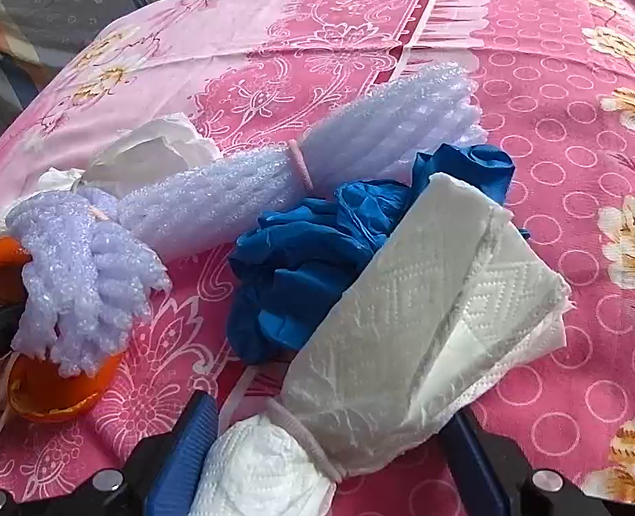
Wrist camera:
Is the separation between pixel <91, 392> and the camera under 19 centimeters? Yes
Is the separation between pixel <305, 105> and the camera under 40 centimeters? Yes
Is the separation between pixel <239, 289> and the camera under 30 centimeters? Yes
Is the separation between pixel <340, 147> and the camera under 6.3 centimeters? No
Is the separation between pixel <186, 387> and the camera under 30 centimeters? Yes
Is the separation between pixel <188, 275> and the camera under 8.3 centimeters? No
